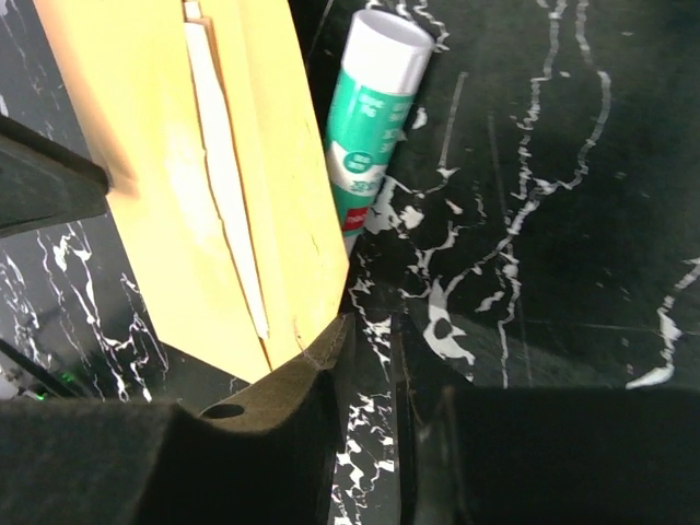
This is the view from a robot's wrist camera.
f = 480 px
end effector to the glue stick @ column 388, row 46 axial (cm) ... 2.5
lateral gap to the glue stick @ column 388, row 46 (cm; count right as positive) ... +0.7
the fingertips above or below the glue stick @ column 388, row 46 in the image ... below
